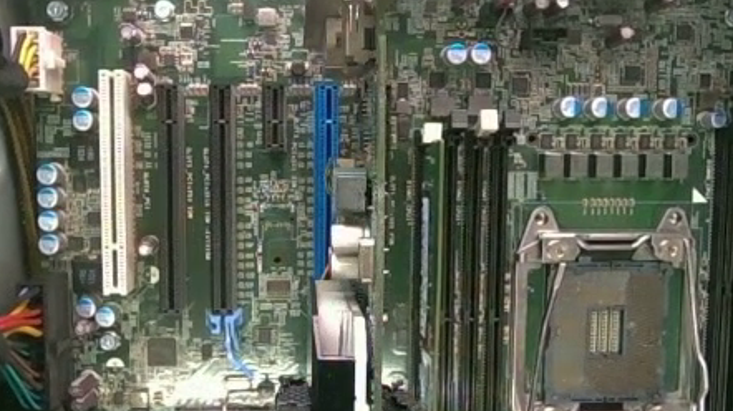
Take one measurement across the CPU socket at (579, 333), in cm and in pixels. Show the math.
Physical span ≈ 8.0 cm
Opposite edges: (511, 333), (699, 333)
Span in pixels = 699 - 511 = 188 px
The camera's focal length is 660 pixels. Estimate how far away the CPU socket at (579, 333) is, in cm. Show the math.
Distance = focal length * physical span / span in pixels = 660 * 8.0 / 188 = 28.1 cm
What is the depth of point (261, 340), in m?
0.266
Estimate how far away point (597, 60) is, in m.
0.262
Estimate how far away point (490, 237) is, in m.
0.264
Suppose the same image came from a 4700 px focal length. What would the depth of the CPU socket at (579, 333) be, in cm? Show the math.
Distance = focal length * physical span / span in pixels = 4700 * 8.0 / 188 = 200.0 cm
